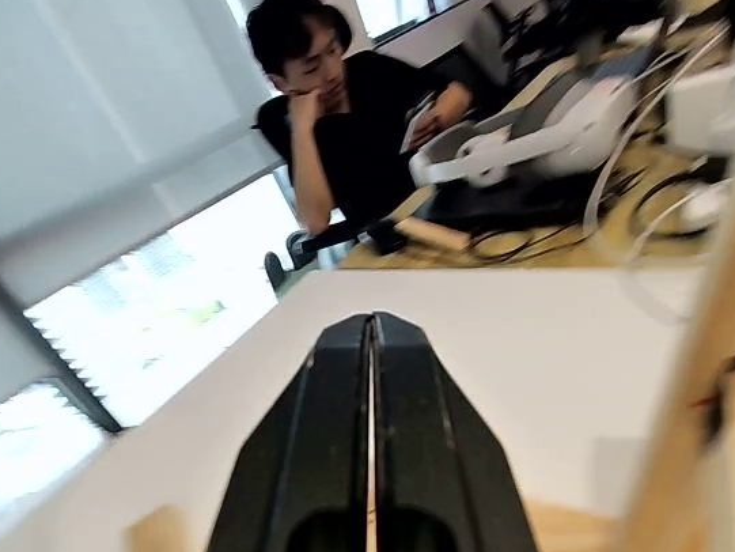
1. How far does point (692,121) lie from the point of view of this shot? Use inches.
about 18.0 inches
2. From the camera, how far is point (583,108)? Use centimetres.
about 51.8 centimetres
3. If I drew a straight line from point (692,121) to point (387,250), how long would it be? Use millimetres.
about 398 millimetres
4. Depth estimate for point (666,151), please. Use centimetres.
about 55.3 centimetres
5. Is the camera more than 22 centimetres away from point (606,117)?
yes
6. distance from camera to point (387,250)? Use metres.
about 0.651 metres
